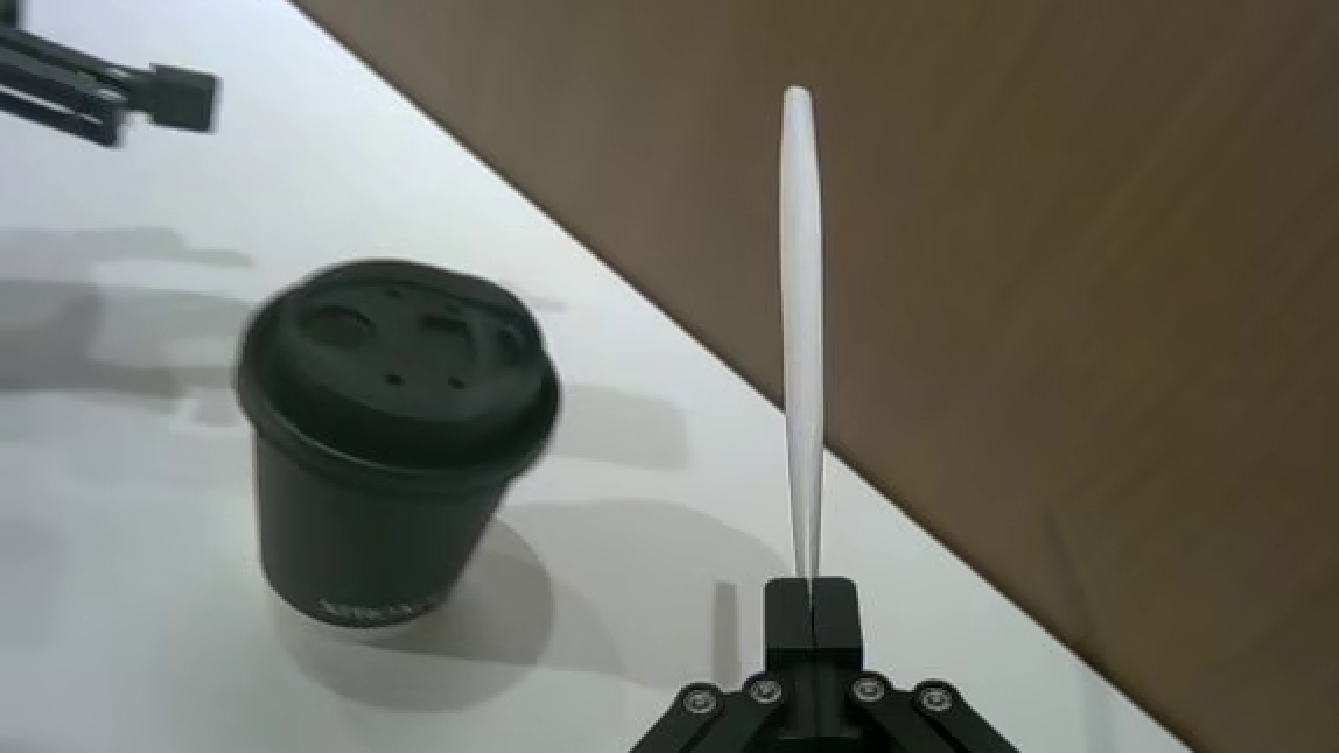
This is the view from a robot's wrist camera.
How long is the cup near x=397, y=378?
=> 11.1 centimetres
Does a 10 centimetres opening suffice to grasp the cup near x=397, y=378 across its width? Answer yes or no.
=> Yes
